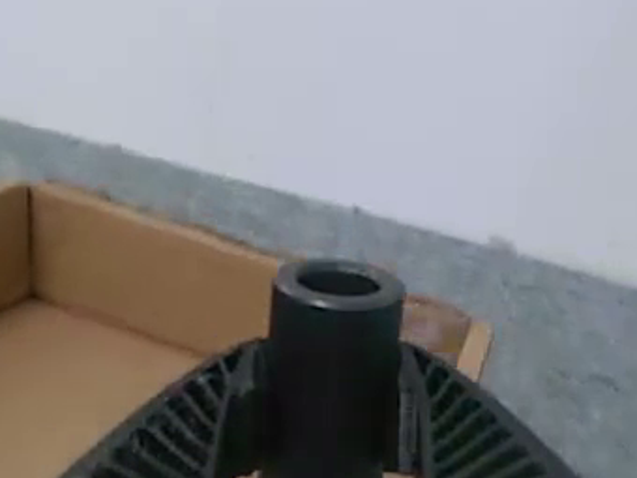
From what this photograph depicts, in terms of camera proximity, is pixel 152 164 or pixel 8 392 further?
pixel 152 164

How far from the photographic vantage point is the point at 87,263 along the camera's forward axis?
0.972 ft

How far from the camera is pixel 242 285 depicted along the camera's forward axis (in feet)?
0.93

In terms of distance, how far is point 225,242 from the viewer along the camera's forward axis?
11.12 inches

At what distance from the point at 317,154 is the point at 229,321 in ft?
0.51

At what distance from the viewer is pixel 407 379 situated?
0.385 feet

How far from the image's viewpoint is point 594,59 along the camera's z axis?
37.1 cm

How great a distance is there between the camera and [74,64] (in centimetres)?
44.3

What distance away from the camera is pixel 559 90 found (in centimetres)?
38.0

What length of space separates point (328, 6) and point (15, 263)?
189 millimetres

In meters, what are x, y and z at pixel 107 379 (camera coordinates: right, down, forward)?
(-0.064, 0.043, 0.267)

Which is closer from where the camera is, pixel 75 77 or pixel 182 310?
pixel 182 310

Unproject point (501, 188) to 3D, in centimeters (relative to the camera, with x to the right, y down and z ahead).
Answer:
(8.9, -2.5, 40.5)

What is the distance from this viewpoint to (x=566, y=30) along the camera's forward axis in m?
0.37

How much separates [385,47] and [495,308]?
13.4cm

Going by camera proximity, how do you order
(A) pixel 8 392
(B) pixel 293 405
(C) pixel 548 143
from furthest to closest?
(C) pixel 548 143 > (A) pixel 8 392 > (B) pixel 293 405

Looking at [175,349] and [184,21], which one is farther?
[184,21]

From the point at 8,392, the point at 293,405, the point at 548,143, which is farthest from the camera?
the point at 548,143

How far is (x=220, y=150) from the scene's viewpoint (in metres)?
0.44

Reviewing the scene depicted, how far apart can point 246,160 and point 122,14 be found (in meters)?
0.09

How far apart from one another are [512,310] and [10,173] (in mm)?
235

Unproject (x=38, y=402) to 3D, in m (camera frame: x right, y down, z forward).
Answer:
(-0.080, 0.046, 0.253)

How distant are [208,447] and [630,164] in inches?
12.95
